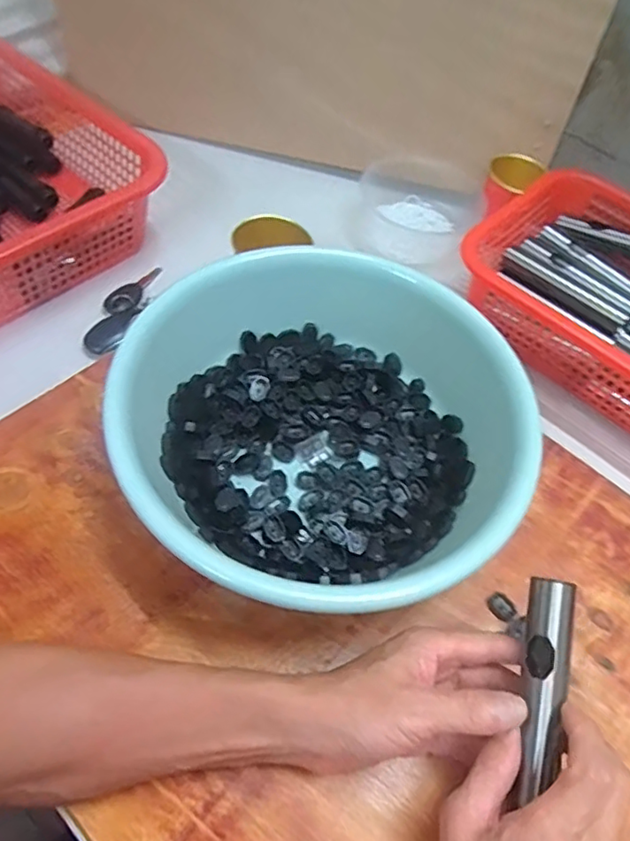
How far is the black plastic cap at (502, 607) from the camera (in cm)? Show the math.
Edges: (490, 595), (512, 619)
Real span ≈ 2.5 cm
Apparent span = √((512 - 490)² + (619 - 595)²) = 33 px
Focal length ≈ 570 px
Distance from the camera = focal length × real span / apparent span = 570 × 2.5 / 33 = 43.2 cm
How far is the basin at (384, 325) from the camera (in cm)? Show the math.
Edges: (101, 424), (541, 424)
Real span ≈ 34.5 cm
Apparent span = 541 - 101 = 440 px
Distance from the camera = focal length × real span / apparent span = 570 × 34.5 / 440 = 44.7 cm
